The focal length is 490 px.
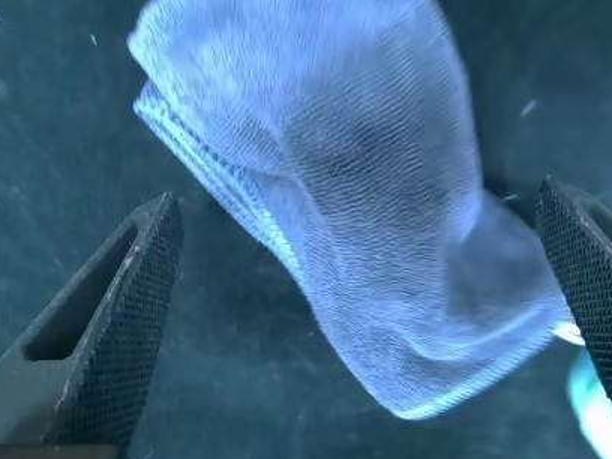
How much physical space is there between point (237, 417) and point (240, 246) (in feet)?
0.291

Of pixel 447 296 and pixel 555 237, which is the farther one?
pixel 447 296

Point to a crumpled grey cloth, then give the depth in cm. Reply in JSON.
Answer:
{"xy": [344, 176], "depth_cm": 11.8}

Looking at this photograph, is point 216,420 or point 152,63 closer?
point 152,63

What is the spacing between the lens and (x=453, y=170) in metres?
0.126

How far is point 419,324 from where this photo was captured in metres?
0.145

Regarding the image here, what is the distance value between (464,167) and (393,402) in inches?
3.56

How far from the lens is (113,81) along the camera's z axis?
0.146 meters

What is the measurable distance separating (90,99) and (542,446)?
27.2 centimetres

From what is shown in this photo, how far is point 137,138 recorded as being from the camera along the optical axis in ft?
0.514

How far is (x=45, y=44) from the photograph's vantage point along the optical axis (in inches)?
5.48

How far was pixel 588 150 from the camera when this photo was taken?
0.174 m

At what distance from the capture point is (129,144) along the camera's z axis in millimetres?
157

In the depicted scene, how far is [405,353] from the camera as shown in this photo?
0.520ft

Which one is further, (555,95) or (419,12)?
(555,95)

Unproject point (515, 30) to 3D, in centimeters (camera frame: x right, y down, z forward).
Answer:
(6.7, -6.3, 15.0)

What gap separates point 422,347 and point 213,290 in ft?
0.269

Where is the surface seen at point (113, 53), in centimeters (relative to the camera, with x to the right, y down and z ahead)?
(-5.6, -5.2, 14.2)
